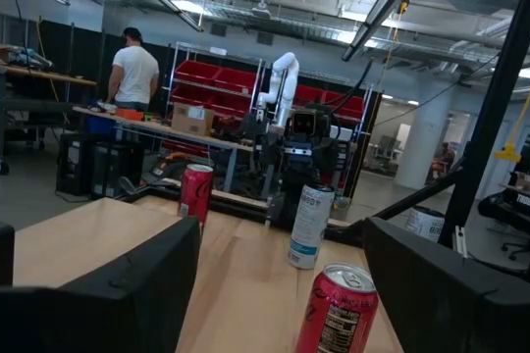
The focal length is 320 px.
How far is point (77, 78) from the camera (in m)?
3.594
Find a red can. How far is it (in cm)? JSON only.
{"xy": [341, 312], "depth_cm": 29.5}
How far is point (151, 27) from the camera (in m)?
4.710
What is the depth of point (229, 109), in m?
3.781
